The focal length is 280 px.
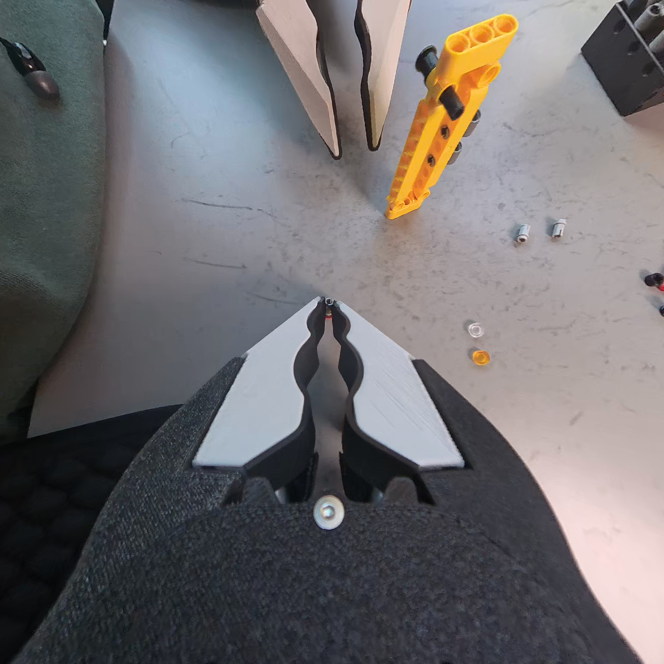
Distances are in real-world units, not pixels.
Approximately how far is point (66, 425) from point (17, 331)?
0.177 ft

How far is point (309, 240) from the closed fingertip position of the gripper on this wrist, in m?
0.044

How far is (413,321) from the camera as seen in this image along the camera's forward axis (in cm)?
15.9

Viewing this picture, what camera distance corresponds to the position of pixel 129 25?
0.615 feet

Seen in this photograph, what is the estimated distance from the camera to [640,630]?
0.446 feet

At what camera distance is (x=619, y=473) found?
0.483 feet

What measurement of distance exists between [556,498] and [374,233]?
0.174m

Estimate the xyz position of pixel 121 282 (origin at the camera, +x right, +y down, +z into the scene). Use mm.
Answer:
(-121, -28, 161)

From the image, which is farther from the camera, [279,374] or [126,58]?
[126,58]

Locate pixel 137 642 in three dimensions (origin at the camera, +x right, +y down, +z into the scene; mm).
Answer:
(-27, 42, 38)

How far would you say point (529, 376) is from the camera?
155 mm

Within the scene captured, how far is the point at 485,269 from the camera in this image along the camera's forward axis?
0.164m

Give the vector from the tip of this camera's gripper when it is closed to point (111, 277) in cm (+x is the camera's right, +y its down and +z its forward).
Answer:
(-12.8, -1.7, 0.8)

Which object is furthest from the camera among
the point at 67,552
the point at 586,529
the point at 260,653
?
the point at 586,529

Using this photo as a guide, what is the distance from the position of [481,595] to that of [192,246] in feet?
0.606

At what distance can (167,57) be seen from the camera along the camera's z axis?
18.4cm

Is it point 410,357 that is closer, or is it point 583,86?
point 410,357

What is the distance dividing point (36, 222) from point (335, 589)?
0.616ft

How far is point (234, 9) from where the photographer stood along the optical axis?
0.190m

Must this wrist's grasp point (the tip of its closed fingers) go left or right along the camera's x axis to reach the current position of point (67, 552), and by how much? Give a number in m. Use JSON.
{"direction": "left", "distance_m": 0.114}

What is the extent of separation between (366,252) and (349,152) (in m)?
0.067

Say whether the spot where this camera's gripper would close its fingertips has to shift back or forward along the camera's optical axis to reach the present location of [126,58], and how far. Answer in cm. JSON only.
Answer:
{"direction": "forward", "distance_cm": 3.1}

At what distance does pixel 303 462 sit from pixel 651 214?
248 millimetres

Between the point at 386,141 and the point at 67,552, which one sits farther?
the point at 386,141

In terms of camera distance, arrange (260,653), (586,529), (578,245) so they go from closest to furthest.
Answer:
1. (260,653)
2. (586,529)
3. (578,245)

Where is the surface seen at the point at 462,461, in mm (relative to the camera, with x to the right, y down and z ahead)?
(30, 30, 65)

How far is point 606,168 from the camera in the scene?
0.573 ft
